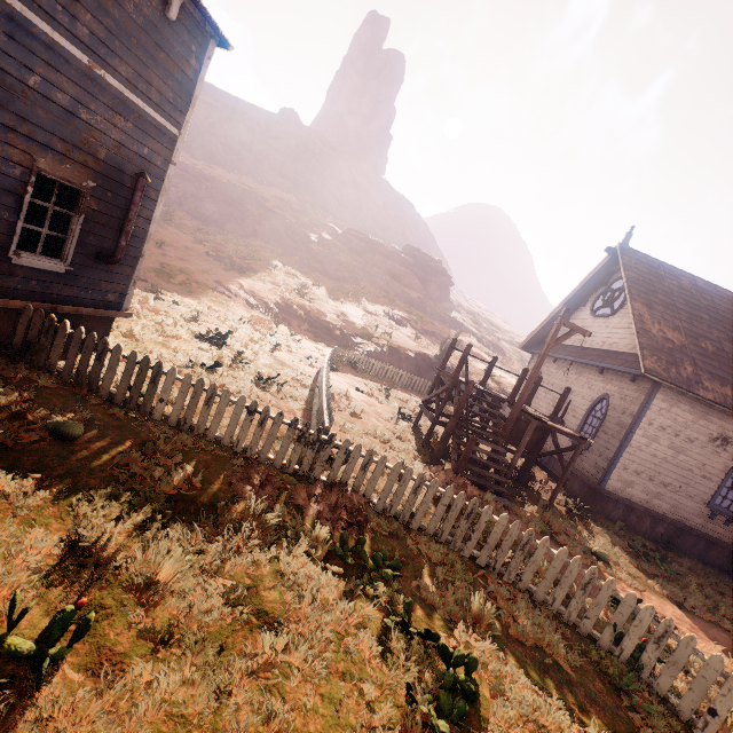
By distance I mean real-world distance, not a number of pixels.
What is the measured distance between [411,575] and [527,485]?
27.9ft

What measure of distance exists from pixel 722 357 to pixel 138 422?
1758 cm

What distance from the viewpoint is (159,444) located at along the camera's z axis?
566cm

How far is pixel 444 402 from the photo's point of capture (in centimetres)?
1145

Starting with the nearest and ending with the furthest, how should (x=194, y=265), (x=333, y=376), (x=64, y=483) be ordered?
(x=64, y=483)
(x=333, y=376)
(x=194, y=265)

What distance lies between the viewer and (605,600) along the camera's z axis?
5551 mm

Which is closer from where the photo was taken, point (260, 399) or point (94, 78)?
point (94, 78)

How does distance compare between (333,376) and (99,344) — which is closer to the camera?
(99,344)

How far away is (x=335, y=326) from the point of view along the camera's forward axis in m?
26.6

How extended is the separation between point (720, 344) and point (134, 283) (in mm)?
18771

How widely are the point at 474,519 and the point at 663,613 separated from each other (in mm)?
4230

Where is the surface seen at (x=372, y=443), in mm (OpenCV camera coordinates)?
(167, 2045, 9695)

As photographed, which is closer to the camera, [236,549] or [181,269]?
[236,549]

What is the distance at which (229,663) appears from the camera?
3.12 metres

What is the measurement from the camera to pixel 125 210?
289 inches

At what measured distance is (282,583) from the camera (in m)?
4.19

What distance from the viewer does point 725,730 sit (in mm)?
4719

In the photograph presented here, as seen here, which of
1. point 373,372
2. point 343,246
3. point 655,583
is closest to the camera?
point 655,583

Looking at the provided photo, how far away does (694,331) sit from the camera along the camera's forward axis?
43.7 ft

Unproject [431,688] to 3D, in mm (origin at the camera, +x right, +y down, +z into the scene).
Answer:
(653, 3256, 3701)

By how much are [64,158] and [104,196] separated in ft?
2.85

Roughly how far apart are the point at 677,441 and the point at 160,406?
14972 millimetres

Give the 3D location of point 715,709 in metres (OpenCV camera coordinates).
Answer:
(4.36, 4.29, 4.59)
